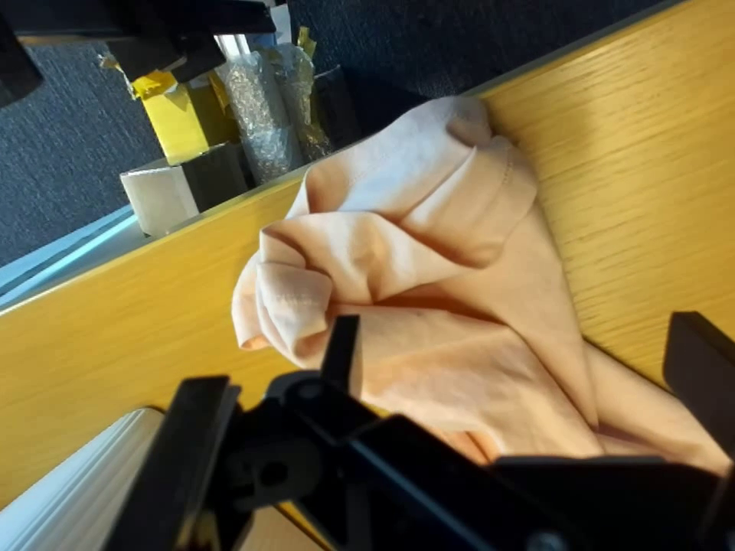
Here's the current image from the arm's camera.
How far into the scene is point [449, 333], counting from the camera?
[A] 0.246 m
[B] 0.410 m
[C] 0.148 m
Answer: [A]
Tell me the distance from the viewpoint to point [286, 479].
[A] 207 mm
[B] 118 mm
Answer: [B]
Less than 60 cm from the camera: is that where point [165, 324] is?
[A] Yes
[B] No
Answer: [A]
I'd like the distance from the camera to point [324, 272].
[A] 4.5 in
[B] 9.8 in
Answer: [B]
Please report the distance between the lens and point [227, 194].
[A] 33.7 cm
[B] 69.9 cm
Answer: [B]
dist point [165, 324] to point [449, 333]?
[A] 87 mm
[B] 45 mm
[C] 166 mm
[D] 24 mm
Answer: [C]
